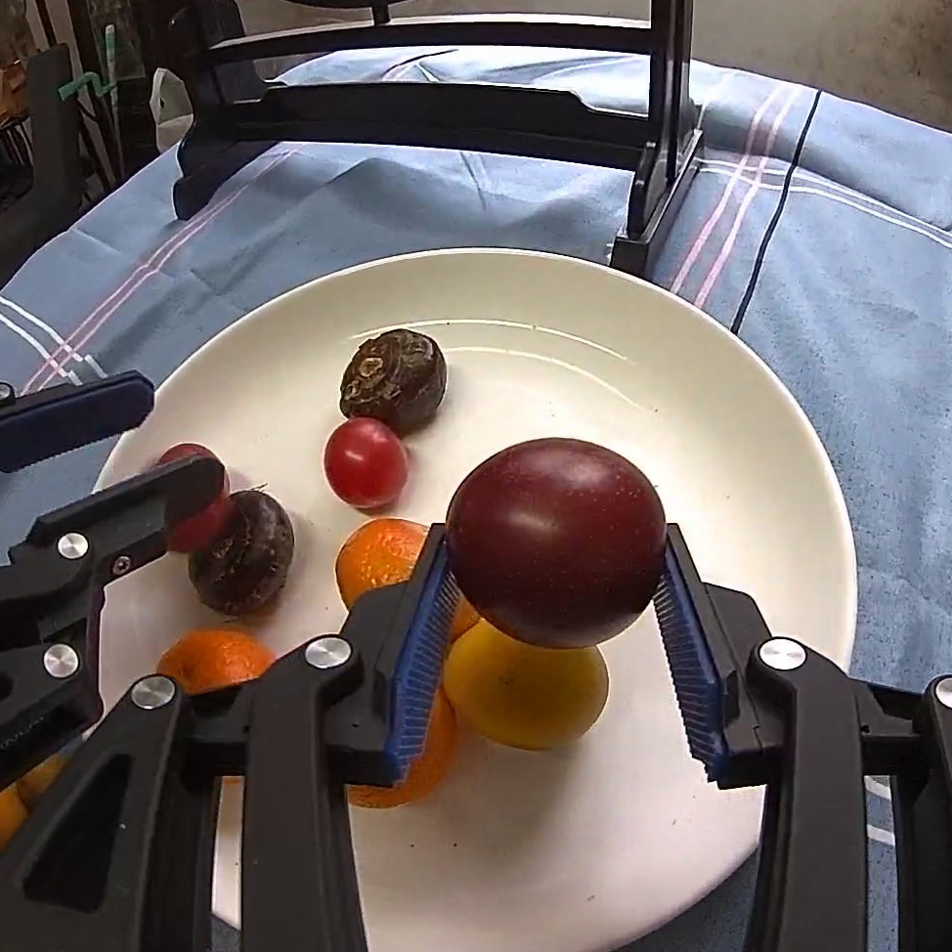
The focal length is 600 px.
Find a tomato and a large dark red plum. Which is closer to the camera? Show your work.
Tomato: at (365, 465), depth ≈ 18.8 cm
Large dark red plum: at (554, 527), depth ≈ 9.9 cm
Depths: 9.9 < 18.8
Closer to the camera: large dark red plum
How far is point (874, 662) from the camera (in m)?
0.156
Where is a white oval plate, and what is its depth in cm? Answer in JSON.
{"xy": [533, 862], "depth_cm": 12.0}
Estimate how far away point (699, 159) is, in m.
0.360
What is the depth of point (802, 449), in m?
0.177
